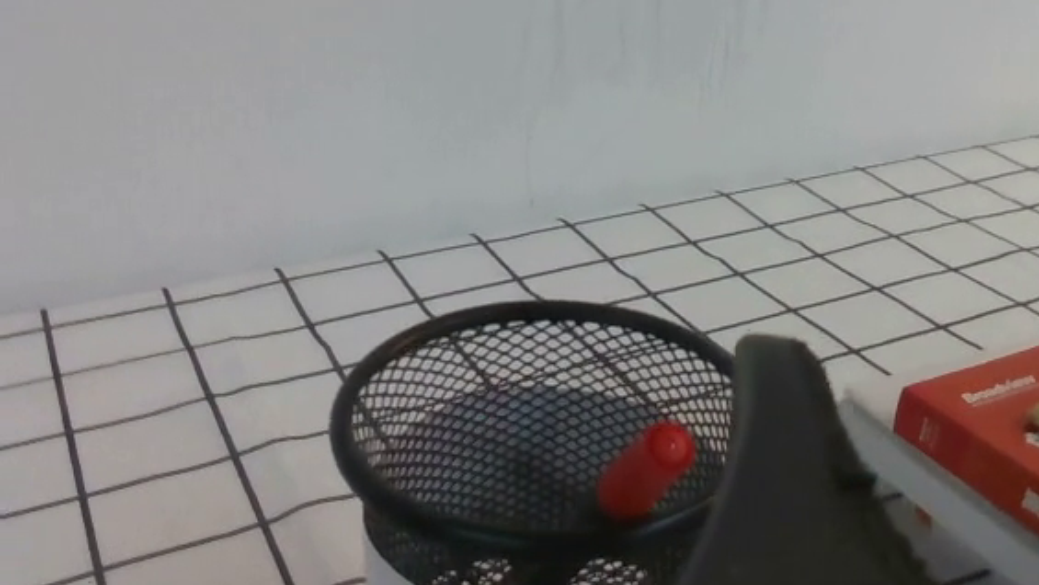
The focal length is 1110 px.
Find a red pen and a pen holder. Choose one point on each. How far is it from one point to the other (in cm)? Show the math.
Red pen: at (644, 466), depth ≈ 19.8 cm
Pen holder: at (532, 436), depth ≈ 28.0 cm
Gap across the image ≈ 2.7 cm
Depth gap = 28.0 − 19.8 = 8.2 cm
Distance = √(gap across the image² + depth gap²) = √(2.7² + 8.2²) = 8.6 cm
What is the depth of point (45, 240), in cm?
47.5
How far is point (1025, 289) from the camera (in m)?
0.513
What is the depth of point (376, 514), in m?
0.215
